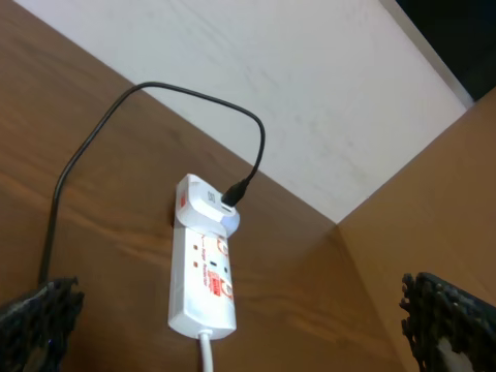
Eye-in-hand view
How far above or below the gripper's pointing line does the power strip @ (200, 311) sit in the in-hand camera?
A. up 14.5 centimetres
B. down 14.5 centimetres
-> B. down 14.5 centimetres
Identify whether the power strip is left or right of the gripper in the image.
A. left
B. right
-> A. left
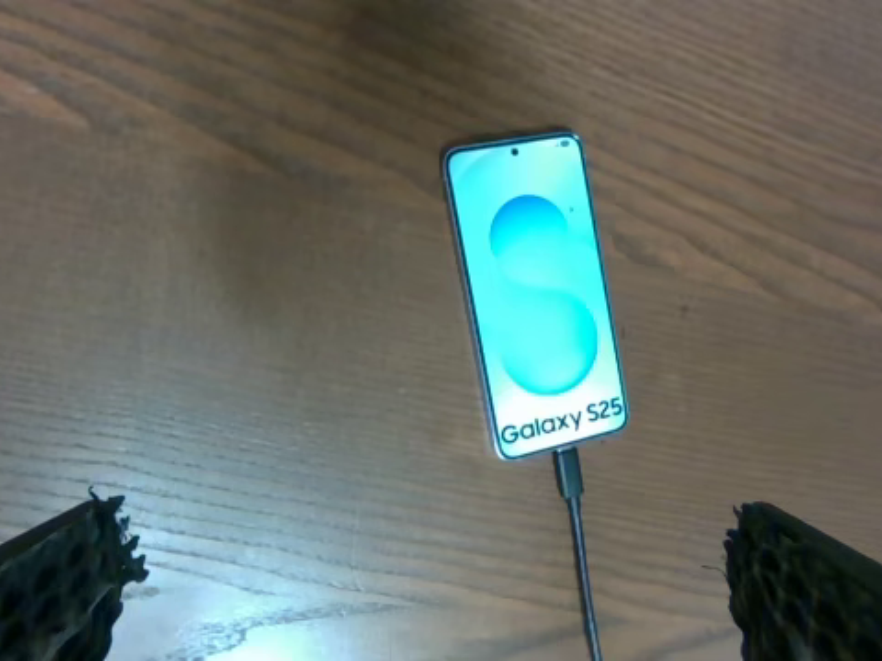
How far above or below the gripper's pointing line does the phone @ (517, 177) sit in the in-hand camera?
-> Up 1.5 centimetres.
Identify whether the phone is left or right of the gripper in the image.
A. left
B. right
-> B. right
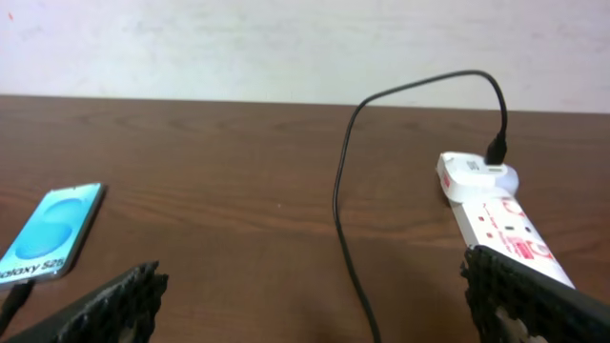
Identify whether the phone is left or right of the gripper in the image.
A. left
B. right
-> A. left
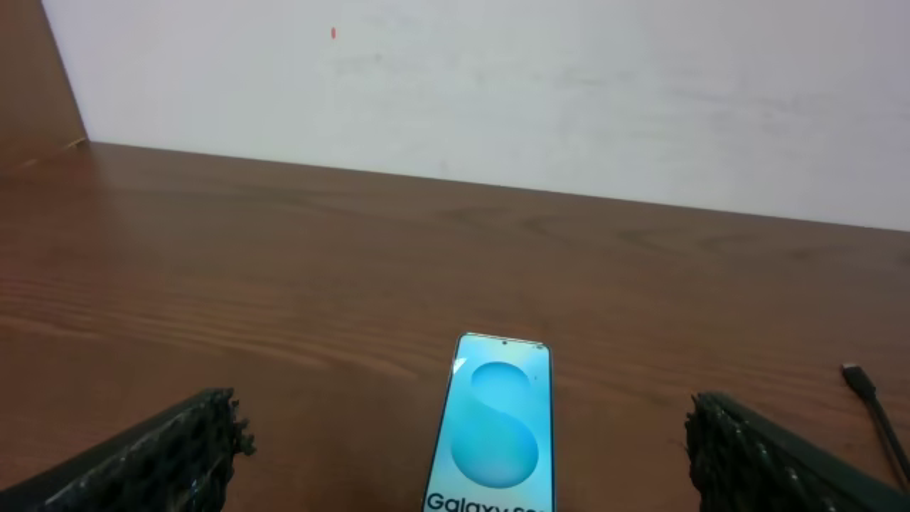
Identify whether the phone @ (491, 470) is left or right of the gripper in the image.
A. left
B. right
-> B. right
